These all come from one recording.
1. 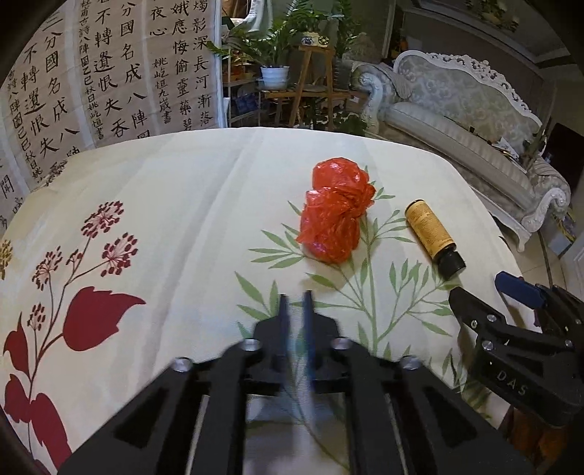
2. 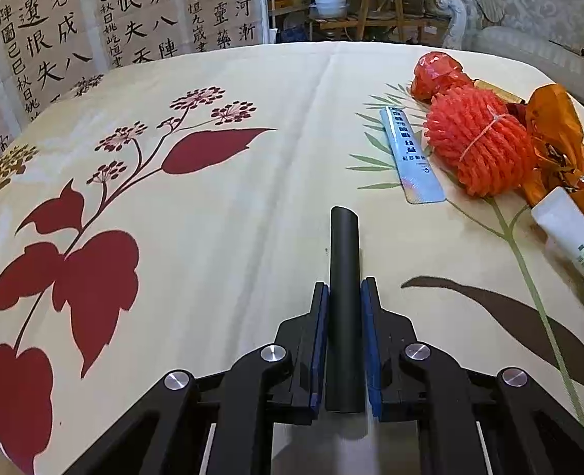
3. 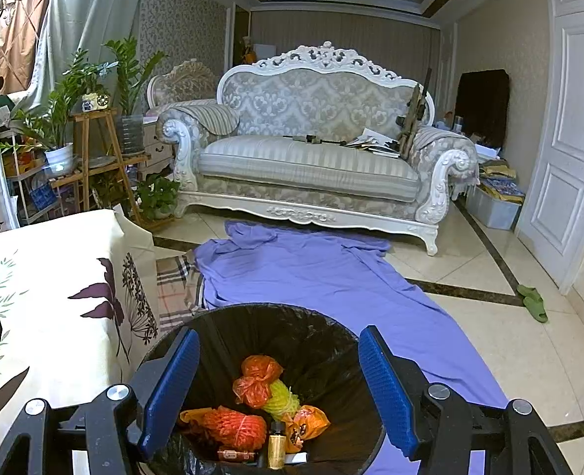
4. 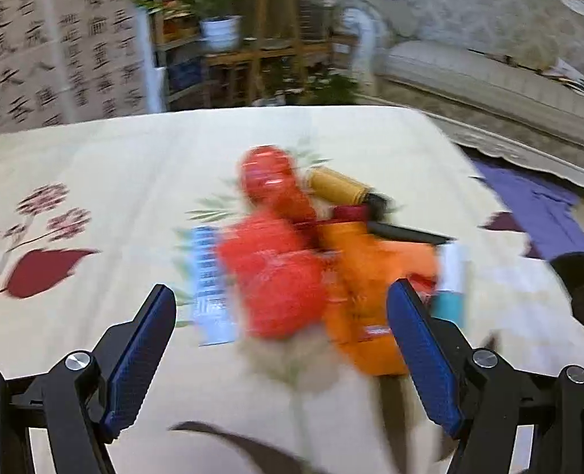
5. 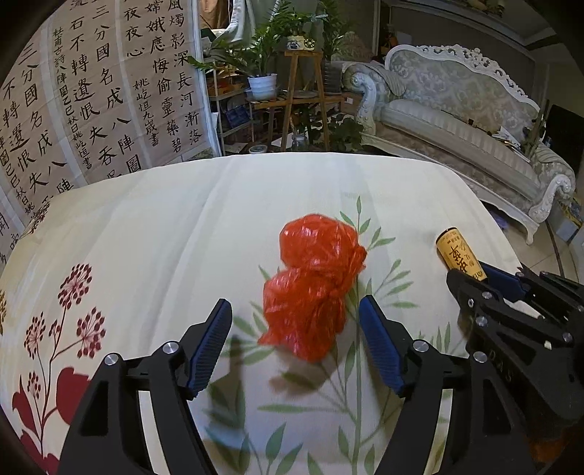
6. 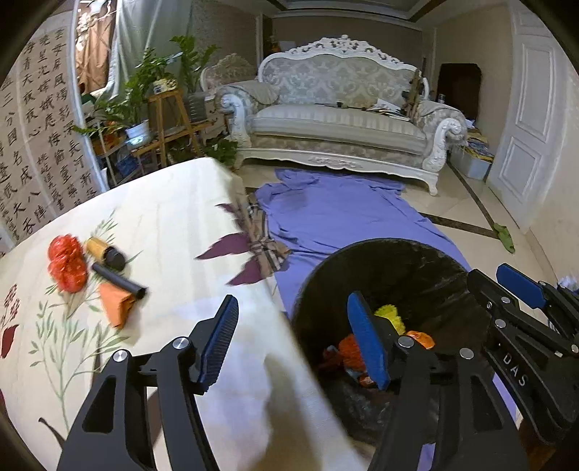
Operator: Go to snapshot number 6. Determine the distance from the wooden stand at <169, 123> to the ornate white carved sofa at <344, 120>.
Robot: ~1.129 metres
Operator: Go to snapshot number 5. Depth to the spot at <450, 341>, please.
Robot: ~0.111 metres
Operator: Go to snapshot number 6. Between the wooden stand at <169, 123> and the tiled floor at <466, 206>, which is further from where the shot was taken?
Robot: The tiled floor
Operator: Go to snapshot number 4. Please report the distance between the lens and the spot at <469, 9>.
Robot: ~1.594 metres
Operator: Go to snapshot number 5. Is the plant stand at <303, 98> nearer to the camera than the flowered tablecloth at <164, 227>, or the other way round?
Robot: The flowered tablecloth
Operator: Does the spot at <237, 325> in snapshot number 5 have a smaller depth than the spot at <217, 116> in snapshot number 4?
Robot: Yes
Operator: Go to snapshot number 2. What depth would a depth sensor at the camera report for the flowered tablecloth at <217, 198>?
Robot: ~0.181 metres
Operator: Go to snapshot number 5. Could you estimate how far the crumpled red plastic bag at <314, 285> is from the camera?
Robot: ~0.104 metres
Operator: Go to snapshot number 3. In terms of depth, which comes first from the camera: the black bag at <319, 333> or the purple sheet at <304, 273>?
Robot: The black bag
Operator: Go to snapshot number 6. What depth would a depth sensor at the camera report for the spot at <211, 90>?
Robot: ~2.318 metres
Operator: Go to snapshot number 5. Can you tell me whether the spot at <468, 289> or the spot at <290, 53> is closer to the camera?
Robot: The spot at <468, 289>
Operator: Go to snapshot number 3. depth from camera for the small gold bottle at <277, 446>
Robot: ~0.324 metres
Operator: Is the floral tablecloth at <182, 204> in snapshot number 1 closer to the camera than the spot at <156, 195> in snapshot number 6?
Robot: Yes
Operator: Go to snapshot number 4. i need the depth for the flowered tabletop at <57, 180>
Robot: ~0.313 metres
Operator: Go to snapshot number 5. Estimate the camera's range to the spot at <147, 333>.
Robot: ~0.116 metres
